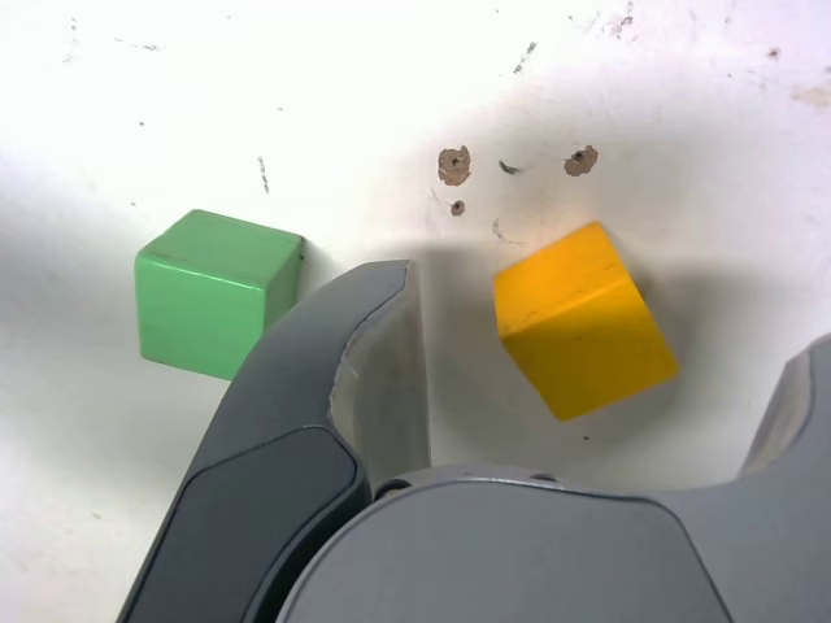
**Question:** To put the yellow cube at (578, 330) dead centre, is aiming the camera a bit more to the left the correct fix?
**Answer:** no

**Question:** Sweeping the gripper from the image's left edge toward its right edge, which object does it meet first, the yellow cube at (578, 330) or the small matte green cube at (217, 278)?
**Answer:** the small matte green cube

